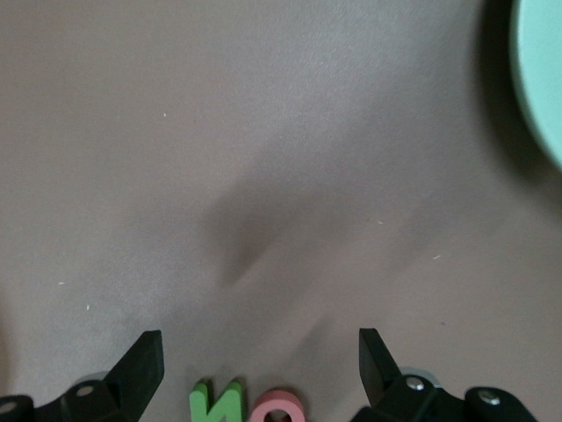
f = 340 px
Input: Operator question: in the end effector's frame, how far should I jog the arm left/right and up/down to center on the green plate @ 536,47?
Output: Right by 144 mm / up by 144 mm.
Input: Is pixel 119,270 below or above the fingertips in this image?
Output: Above.
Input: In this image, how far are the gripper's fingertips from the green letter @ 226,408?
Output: 73 mm.
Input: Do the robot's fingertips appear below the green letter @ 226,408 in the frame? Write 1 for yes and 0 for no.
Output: 0.
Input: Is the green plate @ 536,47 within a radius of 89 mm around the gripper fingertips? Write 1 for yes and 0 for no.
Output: 0
